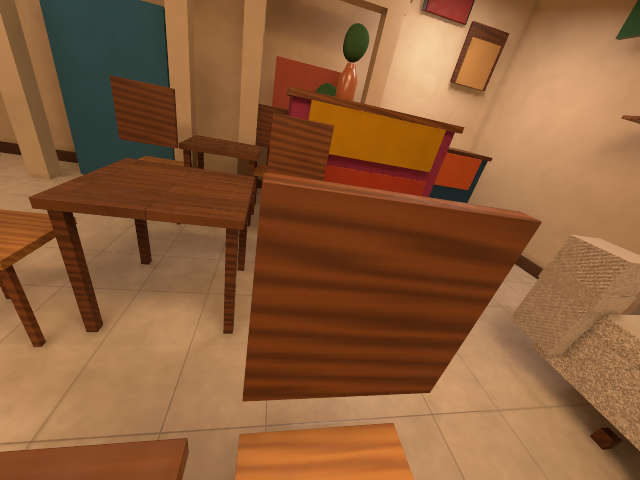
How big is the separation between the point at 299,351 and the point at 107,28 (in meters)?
3.529

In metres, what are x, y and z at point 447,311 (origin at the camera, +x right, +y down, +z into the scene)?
(0.218, 0.122, 0.431)

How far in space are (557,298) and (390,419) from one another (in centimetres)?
109.0

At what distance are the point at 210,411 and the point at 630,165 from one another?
3.675 meters

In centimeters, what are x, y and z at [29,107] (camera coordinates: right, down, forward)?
(-271.0, -123.6, 235.3)

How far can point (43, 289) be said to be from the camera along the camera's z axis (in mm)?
1437

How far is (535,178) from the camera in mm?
3003

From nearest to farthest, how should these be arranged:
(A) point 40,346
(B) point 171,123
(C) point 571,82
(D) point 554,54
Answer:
(A) point 40,346
(B) point 171,123
(C) point 571,82
(D) point 554,54

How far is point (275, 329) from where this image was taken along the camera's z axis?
389 mm

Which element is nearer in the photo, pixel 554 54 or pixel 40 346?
pixel 40 346

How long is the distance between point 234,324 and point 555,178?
357.7 cm

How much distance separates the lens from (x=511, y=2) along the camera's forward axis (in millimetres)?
3138

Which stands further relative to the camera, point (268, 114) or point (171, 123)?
point (268, 114)

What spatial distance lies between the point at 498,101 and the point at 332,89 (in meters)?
2.624

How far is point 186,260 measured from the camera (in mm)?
1917

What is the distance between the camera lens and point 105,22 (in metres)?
2.356

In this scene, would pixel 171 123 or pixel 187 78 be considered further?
pixel 187 78

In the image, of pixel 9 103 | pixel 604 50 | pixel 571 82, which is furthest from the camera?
pixel 571 82

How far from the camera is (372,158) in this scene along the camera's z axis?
7.897 ft

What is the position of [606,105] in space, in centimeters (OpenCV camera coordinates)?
(275.6, -129.4, 242.7)

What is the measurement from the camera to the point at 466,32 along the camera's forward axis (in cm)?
321.9

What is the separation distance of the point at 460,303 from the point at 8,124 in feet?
15.997

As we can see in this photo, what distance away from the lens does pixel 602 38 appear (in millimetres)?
2507
